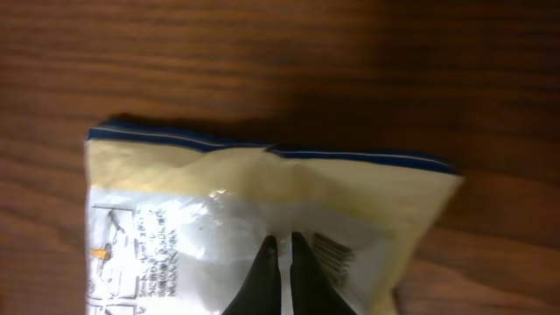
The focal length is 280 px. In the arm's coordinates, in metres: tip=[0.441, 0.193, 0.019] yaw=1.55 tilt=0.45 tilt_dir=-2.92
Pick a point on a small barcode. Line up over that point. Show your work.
Small barcode: at (333, 254)
Where the gripper would land: (284, 238)
Gap right in the image: about 0.020 m
Gap up in the image: about -0.003 m
Image right, in the arm's axes = (cos(yaw), sin(yaw)) = (cos(1.55), sin(1.55)) = (0.021, 1.000)
Image up, in the arm's axes = (-sin(yaw), cos(yaw)) = (-1.000, 0.021)
Move = gap right * image right + gap up * image up = 0.020 * (0.021, 1.000) + (-0.003) * (-1.000, 0.021) = (0.003, 0.020) m
New position = tip + move = (0.441, 0.193) + (0.003, 0.020) = (0.444, 0.213) m
Length of the move = sqrt(0.003^2 + 0.020^2) = 0.02022 m
Already lined up (within 0.02 m)? 0.02022 >= 0.02, so no
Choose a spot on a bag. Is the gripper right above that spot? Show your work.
Bag: at (195, 192)
Where the gripper would land: (284, 238)
Gap right in the image: about -0.030 m
Gap up in the image: about 0.021 m
Image right, in the arm's axes = (cos(yaw), sin(yaw)) = (cos(1.55), sin(1.55)) = (0.021, 1.000)
Image up, in the arm's axes = (-sin(yaw), cos(yaw)) = (-1.000, 0.021)
Move = gap right * image right + gap up * image up = -0.030 * (0.021, 1.000) + 0.021 * (-1.000, 0.021) = (-0.022, -0.030) m
New position = tip + move = (0.441, 0.193) + (-0.022, -0.030) = (0.419, 0.163) m
Length of the move = sqrt((-0.022)^2 + (-0.030)^2) = 0.037 m
Lined up (within 0.02 m)? 0.037 >= 0.02, so no
